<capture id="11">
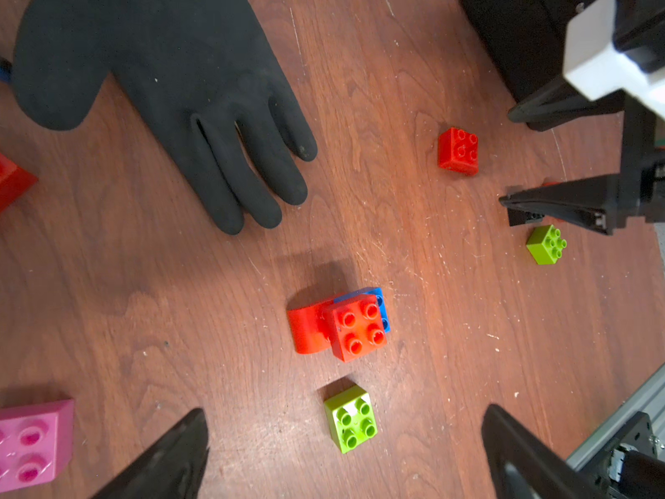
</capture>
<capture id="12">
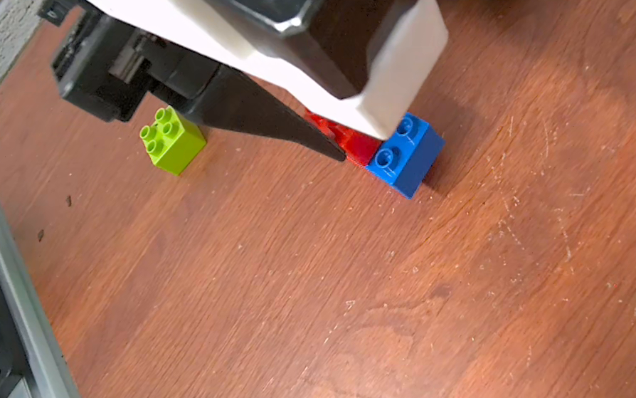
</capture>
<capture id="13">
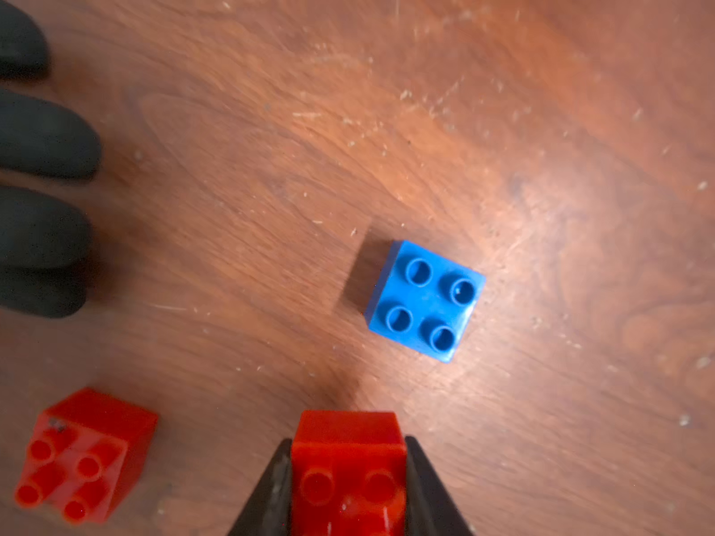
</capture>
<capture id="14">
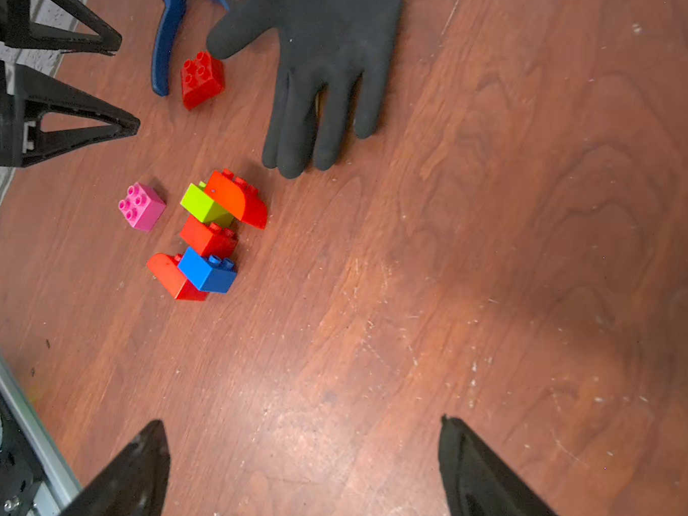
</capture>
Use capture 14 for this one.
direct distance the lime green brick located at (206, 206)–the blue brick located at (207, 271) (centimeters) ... 4.9
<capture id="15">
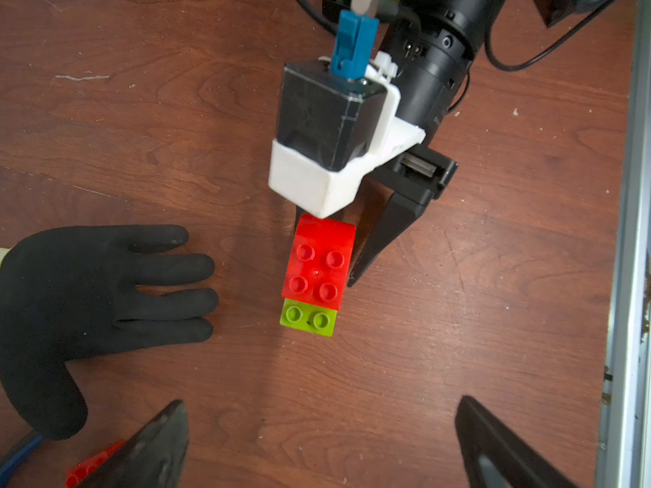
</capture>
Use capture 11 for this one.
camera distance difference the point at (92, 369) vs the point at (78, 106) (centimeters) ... 2.7
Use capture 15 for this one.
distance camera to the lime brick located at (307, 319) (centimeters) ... 17.2
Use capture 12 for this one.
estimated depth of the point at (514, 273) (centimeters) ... 20.2
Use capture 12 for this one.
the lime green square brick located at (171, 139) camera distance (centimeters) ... 35.8
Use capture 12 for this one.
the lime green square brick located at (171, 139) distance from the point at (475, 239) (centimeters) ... 22.5
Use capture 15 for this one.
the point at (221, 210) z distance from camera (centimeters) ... 25.4
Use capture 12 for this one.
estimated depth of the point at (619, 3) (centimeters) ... 20.7
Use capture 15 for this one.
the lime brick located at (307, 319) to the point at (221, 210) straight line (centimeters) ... 13.9
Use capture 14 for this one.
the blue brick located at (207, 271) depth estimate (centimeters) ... 24.8
